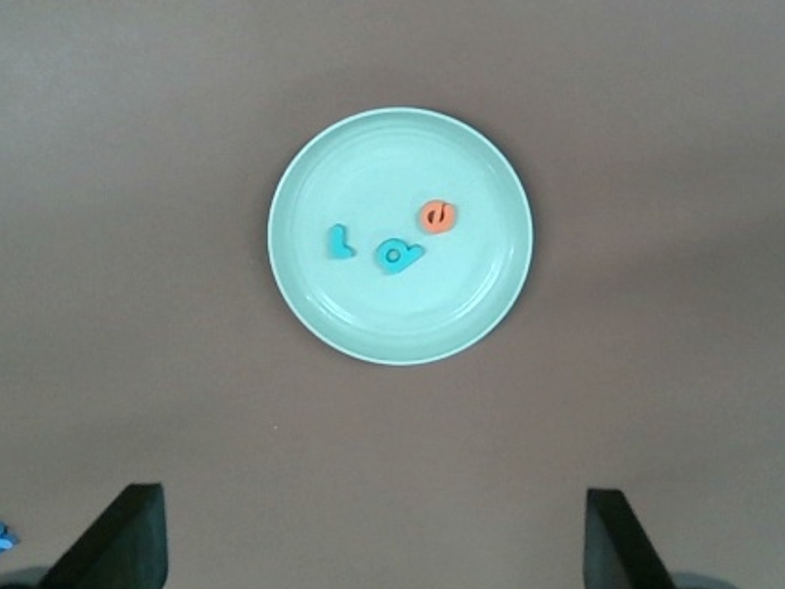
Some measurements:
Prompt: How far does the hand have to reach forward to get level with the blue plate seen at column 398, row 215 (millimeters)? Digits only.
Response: 399

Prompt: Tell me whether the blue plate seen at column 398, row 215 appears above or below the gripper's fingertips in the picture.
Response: above

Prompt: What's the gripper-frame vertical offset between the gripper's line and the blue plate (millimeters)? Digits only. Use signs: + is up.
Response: +37

